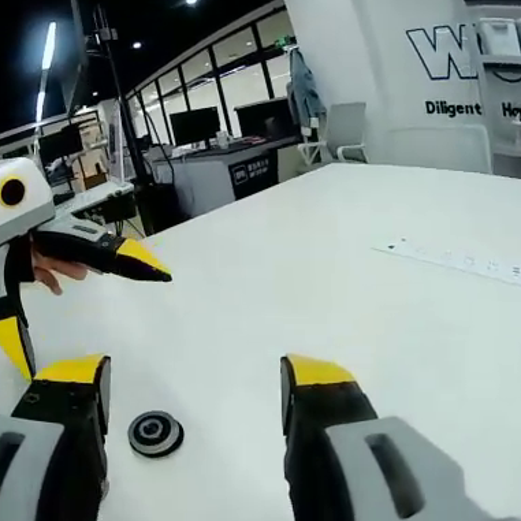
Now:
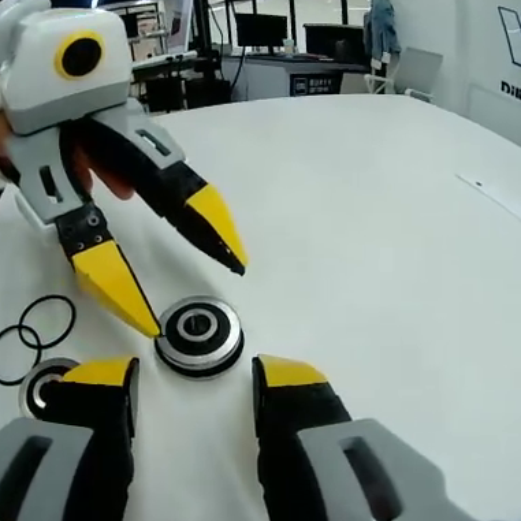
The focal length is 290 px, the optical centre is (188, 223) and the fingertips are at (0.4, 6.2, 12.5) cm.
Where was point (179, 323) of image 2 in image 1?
[140, 428]
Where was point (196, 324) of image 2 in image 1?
[150, 428]
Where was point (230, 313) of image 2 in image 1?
[170, 420]
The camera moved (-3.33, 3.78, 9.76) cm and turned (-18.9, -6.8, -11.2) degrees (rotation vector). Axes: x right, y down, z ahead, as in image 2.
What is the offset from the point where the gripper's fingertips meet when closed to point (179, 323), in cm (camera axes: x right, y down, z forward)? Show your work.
Match in image 1: (140, 428)
Lens distortion: too large to triangulate
Estimated depth ≈ 13.2 cm
Right of the camera ≈ -0.4 cm
Down from the camera ≈ 4.8 cm
From the fingertips = (right, down, depth) - fingertips = (-0.4, 4.8, 13.2) - (0.4, 6.2, 12.5) = (-0.8, -1.4, 0.7) cm
Between the fingers? maybe
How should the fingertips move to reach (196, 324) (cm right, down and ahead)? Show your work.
Match in image 1: (150, 428)
Lens distortion: too large to triangulate
Estimated depth ≈ 13.2 cm
Right of the camera ≈ 0.4 cm
Down from the camera ≈ 4.8 cm
From the fingertips = (right, down, depth) - fingertips = (0.4, 4.8, 13.2) - (0.4, 6.2, 12.5) = (0.0, -1.4, 0.7) cm
Between the fingers? maybe
